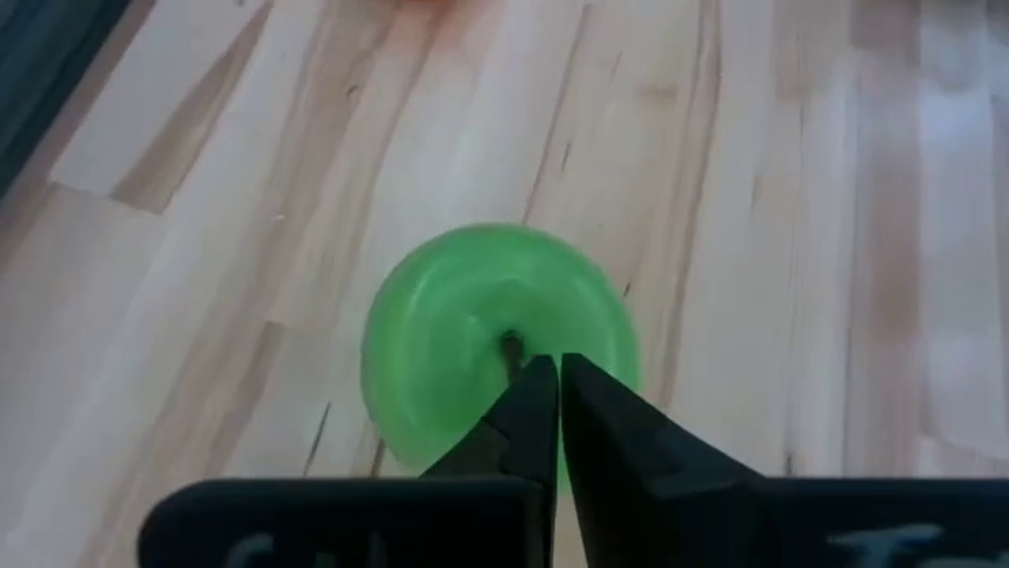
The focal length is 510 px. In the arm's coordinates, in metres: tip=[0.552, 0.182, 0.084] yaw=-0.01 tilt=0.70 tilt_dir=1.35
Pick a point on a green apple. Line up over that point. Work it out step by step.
Green apple: pixel (492, 281)
Going straight down, the gripper lands at: (501, 413)
Gap right in the picture ≈ -0.013 m
Gap up in the picture ≈ 0.024 m
Picture right, in the arm's axes = (cos(yaw), sin(yaw)) = (cos(-0.01), sin(-0.01)) = (1.000, -0.010)
Picture up, in the arm's axes = (-sin(yaw), cos(yaw)) = (0.010, 1.000)
Move = gap right * picture right + gap up * picture up = -0.013 * (1.000, -0.010) + 0.024 * (0.010, 1.000) = (-0.013, 0.024) m
Target = tip + move = (0.552, 0.182) + (-0.013, 0.024) = (0.539, 0.206) m
Distance to move = sqrt((-0.013)^2 + 0.024^2) = 0.027 m
Lined up before moving (within 0.02 m)? 0.027 >= 0.02, so no
